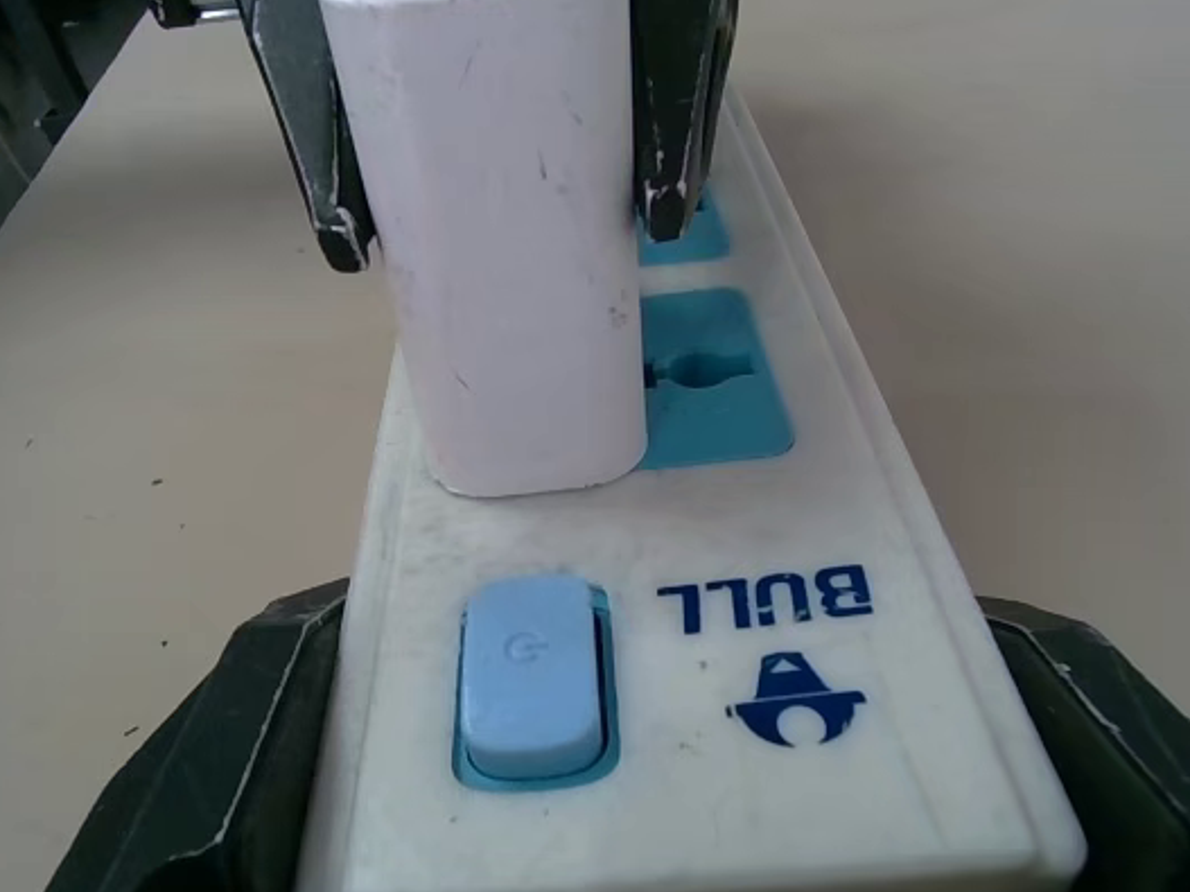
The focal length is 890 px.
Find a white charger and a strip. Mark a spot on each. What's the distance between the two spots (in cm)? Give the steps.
White charger: pixel (506, 231), depth ~ 7.3 cm
Strip: pixel (766, 637), depth ~ 7.5 cm
Offset in the image plane ~ 4.0 cm
Depth offset = 7.5 - 7.3 = 0.2 cm
Distance = sqrt(offset in the image plane**2 + depth offset**2) = sqrt(4.0**2 + 0.2**2) = 4.0 cm
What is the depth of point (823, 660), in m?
0.073
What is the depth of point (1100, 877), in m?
0.064
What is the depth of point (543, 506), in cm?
8.9
